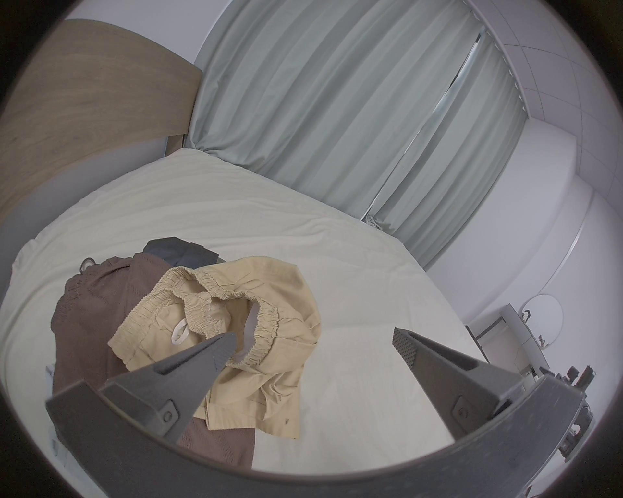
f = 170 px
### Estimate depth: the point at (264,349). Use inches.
Roughly 6.4 in.

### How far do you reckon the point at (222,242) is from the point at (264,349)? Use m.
I get 0.327 m.

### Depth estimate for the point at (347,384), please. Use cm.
It's 27.9 cm away.

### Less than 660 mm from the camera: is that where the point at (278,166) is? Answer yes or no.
no

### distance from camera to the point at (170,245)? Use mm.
Around 261 mm.

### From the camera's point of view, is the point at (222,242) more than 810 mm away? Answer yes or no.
no

